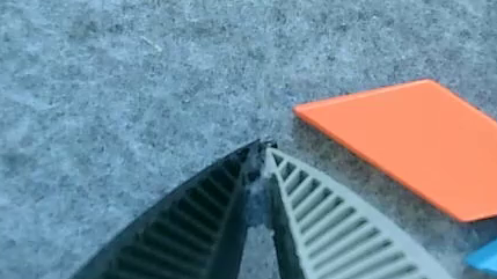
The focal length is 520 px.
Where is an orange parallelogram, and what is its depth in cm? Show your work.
Position in the image: (424, 137)
Endpoints: (417, 194), (473, 107)
Span in the image = sqrt((473 - 417)^2 + (194 - 107)^2) = 103 px
Physical span: about 2.4 cm
Distance = focal length * physical span / span in the image = 520 * 2.4 / 103 = 12.1 cm
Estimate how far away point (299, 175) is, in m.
0.114
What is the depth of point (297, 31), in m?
0.134
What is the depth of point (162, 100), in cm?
13.2
